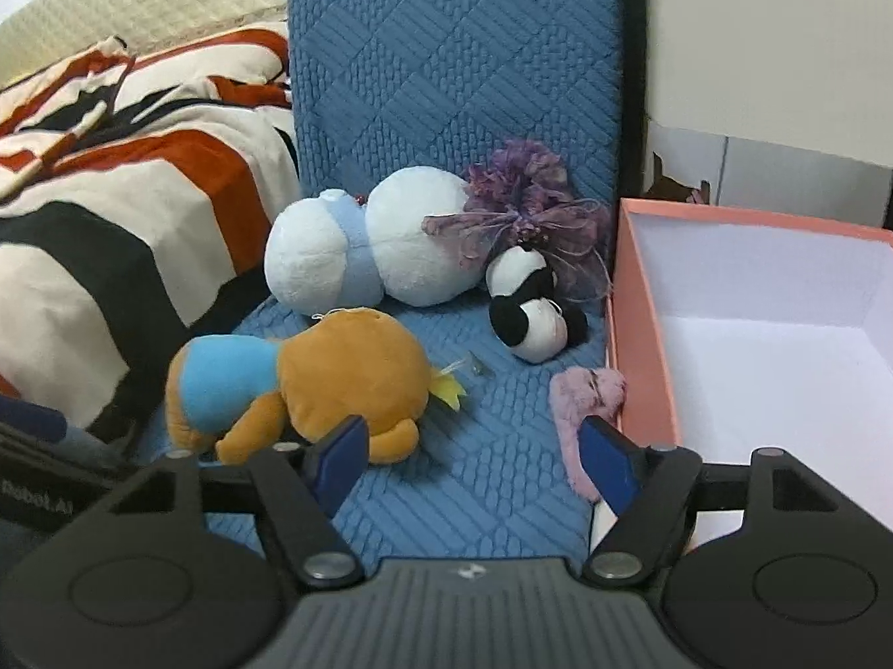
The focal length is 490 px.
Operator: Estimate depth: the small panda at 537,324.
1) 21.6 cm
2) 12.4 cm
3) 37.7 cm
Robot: 3) 37.7 cm
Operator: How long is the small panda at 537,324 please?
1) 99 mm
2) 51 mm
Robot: 1) 99 mm
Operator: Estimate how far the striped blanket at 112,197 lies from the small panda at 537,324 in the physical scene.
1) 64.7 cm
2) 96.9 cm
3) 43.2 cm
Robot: 3) 43.2 cm
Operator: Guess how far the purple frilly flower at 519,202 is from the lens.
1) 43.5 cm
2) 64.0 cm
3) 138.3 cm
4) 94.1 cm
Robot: 1) 43.5 cm
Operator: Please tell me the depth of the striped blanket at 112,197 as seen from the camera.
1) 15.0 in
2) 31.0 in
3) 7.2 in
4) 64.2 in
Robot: 1) 15.0 in
